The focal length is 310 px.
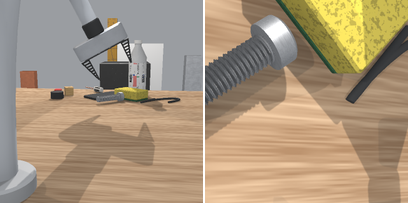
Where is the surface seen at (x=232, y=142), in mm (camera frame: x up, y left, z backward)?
(-27, 48, -203)

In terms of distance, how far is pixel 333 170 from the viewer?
0.241m

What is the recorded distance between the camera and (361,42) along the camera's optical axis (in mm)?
202

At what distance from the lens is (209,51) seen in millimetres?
193

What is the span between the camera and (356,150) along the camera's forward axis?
0.250m

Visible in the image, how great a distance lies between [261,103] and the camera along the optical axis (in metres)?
0.210

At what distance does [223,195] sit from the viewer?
0.202 metres

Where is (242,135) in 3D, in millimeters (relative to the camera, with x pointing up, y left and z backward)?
(-23, 42, -206)

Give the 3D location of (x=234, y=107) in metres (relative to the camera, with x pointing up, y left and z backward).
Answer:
(-0.004, 0.047, -0.202)

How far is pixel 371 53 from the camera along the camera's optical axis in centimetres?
20.6

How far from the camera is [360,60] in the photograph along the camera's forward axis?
0.203 m

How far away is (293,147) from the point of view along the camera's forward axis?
0.734 ft
